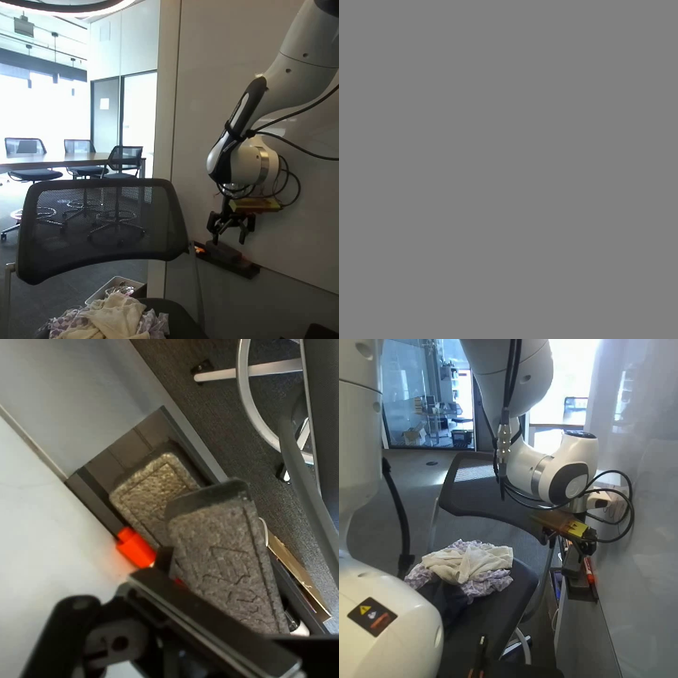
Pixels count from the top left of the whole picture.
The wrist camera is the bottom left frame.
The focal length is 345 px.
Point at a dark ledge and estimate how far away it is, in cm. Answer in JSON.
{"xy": [125, 453], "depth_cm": 22.0}
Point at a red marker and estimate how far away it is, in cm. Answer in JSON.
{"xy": [135, 547], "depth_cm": 22.2}
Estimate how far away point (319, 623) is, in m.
0.278
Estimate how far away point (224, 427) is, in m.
1.065
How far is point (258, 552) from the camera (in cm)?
19.4
